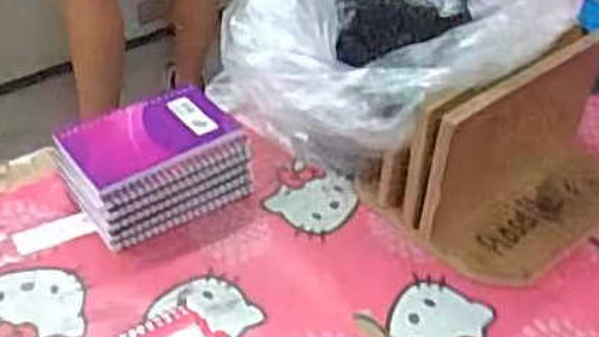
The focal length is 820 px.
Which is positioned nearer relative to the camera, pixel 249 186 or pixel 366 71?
pixel 366 71

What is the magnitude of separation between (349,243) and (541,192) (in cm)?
16.8

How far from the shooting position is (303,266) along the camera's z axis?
2.051 ft

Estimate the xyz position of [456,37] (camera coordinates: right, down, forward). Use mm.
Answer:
(111, -94, 591)

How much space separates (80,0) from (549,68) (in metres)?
1.450

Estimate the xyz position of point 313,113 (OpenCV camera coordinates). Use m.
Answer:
(0.010, -0.042, 0.619)

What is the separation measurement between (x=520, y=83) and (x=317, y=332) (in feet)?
0.756

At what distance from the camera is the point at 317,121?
624 mm

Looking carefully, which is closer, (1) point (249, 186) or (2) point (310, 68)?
(2) point (310, 68)

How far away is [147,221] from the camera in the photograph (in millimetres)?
627

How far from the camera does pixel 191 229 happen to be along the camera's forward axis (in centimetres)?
64.5

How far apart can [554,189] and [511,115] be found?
112 mm

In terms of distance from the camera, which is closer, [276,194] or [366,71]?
[366,71]

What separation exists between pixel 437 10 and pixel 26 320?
42.7 cm

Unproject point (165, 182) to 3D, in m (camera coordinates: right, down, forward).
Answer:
(-0.103, 0.011, 0.621)

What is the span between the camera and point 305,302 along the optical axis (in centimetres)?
59.6

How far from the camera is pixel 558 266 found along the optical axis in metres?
0.636

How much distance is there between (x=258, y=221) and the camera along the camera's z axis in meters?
0.658

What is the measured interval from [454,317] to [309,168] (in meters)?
0.182

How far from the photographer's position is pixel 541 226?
2.174ft

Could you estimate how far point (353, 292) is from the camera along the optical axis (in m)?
0.606
